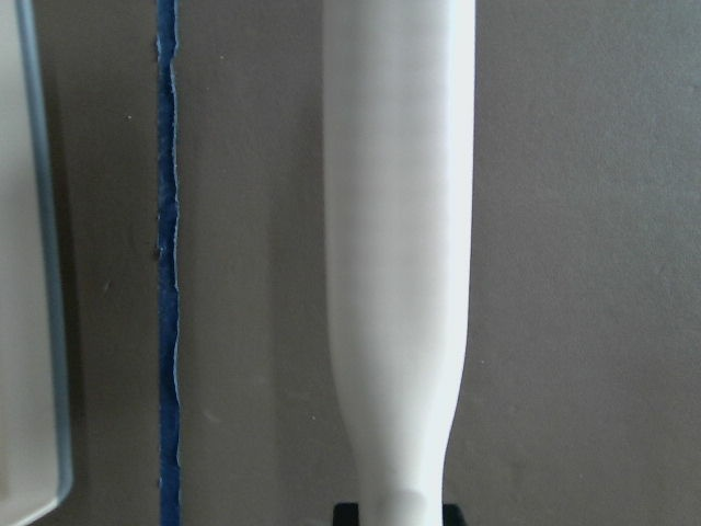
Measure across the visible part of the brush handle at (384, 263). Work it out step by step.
Physical size ≈ 3.9 cm
Edges: (326, 263), (468, 263)
Size in the image = 468 − 326 = 142 px
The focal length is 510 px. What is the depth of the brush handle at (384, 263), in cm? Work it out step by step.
Depth = focal length × physical size ÷ size in the image = 510 × 3.9 ÷ 142 = 14.0 cm
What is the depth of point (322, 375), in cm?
23.9
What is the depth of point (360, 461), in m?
0.135
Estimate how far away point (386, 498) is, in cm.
12.9
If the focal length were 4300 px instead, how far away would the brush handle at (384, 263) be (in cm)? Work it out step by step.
Depth = focal length × physical size ÷ size in the image = 4300 × 3.9 ÷ 142 = 118.1 cm
